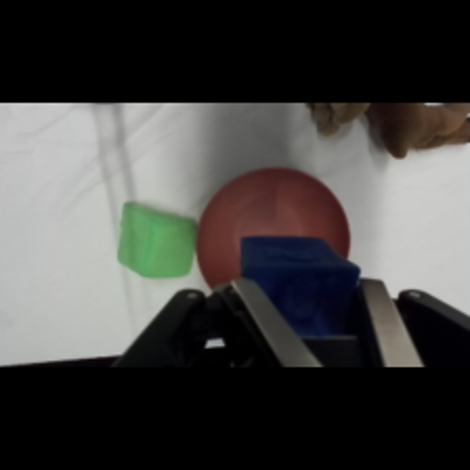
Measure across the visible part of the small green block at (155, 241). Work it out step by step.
True size: about 7.8 cm
Edge pixels: (147, 276), (162, 215)
Size in the image = sqrt((162 - 147)^2 + (276 - 215)^2) = 63 px
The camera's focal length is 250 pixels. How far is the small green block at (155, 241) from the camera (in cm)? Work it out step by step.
Distance = focal length * true size / size in the image = 250 * 7.8 / 63 = 31.0 cm
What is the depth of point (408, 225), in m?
0.349
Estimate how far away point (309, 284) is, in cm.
11.8
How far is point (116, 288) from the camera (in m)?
0.360
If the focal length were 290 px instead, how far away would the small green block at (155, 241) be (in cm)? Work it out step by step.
Distance = focal length * true size / size in the image = 290 * 7.8 / 63 = 35.9 cm
